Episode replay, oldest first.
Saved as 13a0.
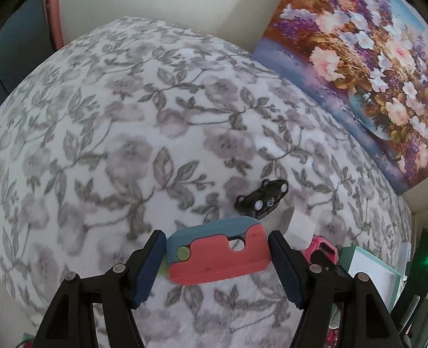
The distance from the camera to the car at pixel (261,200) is one hundred eighty-three millimetres.
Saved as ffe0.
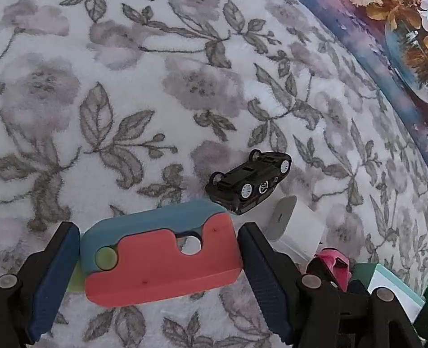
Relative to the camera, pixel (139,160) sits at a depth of one hundred eighty-seven millimetres.
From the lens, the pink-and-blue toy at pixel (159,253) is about one hundred nine millimetres away.
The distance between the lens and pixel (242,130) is two hundred thirty-two millimetres.
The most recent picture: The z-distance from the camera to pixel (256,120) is two hundred forty-one millimetres.
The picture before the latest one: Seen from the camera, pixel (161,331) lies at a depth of one hundred thirty-one millimetres.
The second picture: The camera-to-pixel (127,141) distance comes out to one hundred eighty-six millimetres.
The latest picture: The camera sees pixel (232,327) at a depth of one hundred ninety-four millimetres.
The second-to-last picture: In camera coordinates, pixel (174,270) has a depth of ninety-five millimetres.
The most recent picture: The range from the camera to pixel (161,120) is two hundred one millimetres.
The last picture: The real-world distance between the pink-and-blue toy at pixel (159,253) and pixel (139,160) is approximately ninety-four millimetres.
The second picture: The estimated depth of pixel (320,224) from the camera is two hundred twenty millimetres.
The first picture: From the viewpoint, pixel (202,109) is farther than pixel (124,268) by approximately one hundred eighty-five millimetres.
